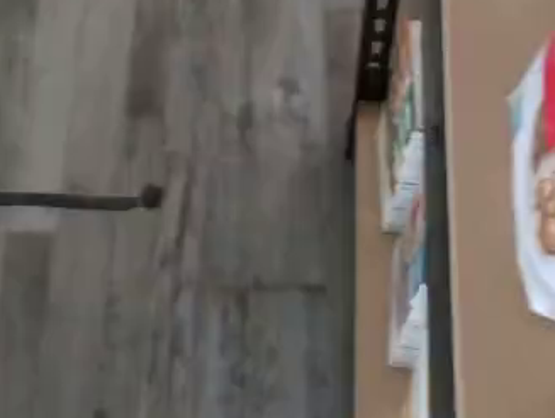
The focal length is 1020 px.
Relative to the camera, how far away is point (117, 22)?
4.536ft

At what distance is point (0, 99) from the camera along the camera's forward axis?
52.01 inches

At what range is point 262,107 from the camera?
1.31 metres

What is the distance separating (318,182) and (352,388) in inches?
10.58

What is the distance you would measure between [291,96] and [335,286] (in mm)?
275

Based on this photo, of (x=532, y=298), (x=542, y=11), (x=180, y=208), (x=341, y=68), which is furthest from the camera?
(x=341, y=68)

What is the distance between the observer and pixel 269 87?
4.356 feet

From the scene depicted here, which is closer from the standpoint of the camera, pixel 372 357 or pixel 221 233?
pixel 372 357

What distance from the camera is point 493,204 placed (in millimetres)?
388

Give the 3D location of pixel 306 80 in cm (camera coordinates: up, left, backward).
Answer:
(16.4, -3.7, -133.2)

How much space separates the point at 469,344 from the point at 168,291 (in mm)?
845

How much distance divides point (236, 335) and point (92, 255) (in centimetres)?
19.8

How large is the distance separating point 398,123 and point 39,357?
1.555 feet

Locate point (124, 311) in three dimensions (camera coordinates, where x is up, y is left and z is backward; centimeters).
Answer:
(-11.7, 17.4, -116.8)

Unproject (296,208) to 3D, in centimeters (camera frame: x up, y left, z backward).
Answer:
(0.1, -2.2, -123.6)

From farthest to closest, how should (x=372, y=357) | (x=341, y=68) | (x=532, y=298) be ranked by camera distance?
(x=341, y=68) → (x=372, y=357) → (x=532, y=298)

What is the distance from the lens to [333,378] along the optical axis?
3.693 feet

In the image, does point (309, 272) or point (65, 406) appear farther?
point (309, 272)

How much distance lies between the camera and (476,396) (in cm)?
35.0

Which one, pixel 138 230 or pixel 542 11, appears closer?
pixel 542 11

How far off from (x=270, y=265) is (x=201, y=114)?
0.759 ft

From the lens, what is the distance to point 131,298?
1.18 meters

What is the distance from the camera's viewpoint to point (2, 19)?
1.39 metres
